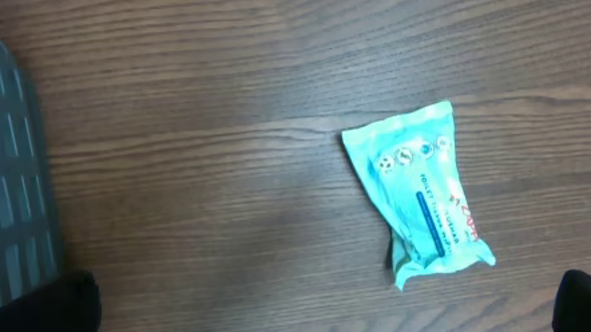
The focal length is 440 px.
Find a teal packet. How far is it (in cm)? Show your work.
Position in the image: (400, 147)
Endpoints: (395, 116), (439, 272)
Apparent size = sqrt((439 - 395)^2 + (272 - 116)^2) = 162 px
True size: about 12.0 cm
Distance = focal length * true size / apparent size = 440 * 12.0 / 162 = 32.6 cm
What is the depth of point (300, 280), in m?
0.333
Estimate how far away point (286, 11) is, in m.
0.336
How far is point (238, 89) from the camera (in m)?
0.331
